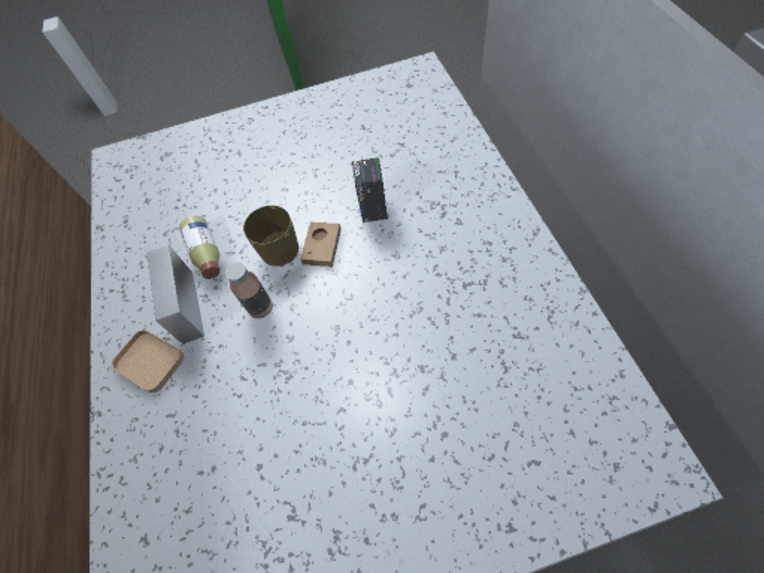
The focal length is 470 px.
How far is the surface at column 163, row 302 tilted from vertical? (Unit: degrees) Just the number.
90
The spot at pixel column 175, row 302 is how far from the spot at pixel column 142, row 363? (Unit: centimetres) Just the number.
13.3
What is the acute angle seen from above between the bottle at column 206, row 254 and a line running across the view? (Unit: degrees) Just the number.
63
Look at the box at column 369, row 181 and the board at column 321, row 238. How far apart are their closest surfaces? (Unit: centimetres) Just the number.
4.0
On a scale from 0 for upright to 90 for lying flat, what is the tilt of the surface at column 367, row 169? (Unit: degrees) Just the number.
90
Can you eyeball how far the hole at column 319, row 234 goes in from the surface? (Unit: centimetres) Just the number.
1.2
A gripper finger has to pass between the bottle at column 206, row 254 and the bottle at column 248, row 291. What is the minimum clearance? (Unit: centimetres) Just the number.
7.3
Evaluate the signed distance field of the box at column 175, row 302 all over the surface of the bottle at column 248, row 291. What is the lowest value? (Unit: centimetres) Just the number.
7.5
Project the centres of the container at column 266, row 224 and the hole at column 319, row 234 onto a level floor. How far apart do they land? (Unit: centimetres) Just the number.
7.6
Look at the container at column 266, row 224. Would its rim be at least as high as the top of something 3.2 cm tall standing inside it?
yep
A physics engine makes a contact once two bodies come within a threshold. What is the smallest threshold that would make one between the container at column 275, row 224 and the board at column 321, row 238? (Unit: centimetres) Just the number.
1.2
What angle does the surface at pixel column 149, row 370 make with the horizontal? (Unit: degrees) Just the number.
0
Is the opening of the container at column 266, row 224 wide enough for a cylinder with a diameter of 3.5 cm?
yep
